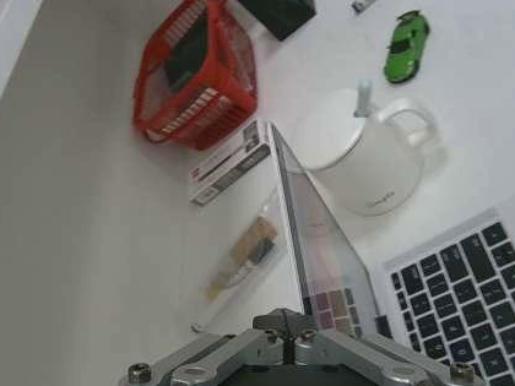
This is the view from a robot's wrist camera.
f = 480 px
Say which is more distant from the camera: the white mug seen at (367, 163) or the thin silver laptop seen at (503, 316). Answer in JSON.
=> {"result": "white mug"}
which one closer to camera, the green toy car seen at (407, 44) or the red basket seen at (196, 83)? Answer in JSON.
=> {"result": "green toy car"}
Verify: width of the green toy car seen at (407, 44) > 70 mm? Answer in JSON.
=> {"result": false}
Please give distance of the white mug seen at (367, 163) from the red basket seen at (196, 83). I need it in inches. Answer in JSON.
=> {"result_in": 12.3}
